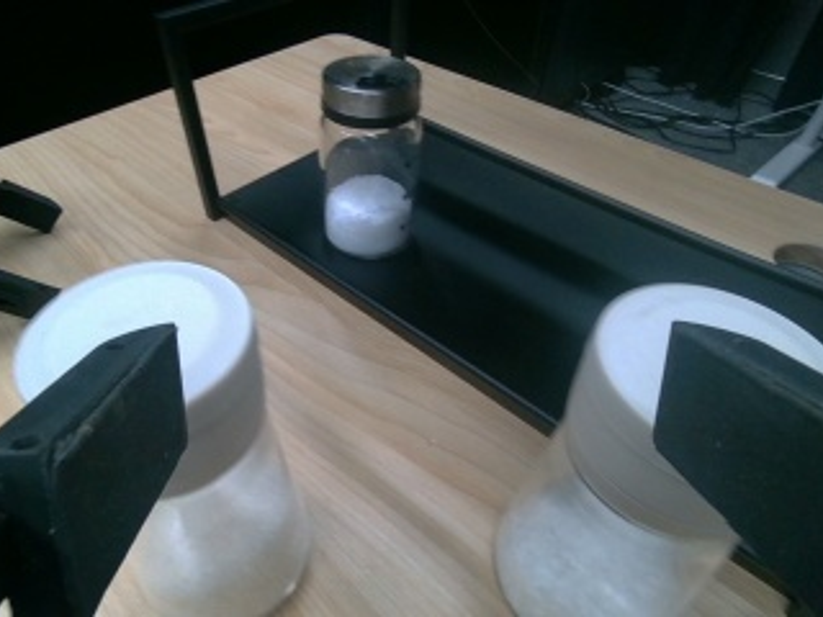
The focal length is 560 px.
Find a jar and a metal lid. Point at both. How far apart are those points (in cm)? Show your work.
Jar: pixel (644, 425), depth ≈ 9.7 cm
Metal lid: pixel (369, 93), depth ≈ 26.9 cm
Offset in the image plane ≈ 13.3 cm
Depth offset = 26.9 − 9.7 = 17.2 cm
Straight-line distance = √(offset in the image plane² + depth offset²) = √(13.3² + 17.2²) = 21.7 cm
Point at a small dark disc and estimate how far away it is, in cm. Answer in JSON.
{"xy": [811, 266], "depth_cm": 35.2}
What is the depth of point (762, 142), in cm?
186.5
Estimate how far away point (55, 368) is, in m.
0.098
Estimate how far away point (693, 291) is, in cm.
13.4
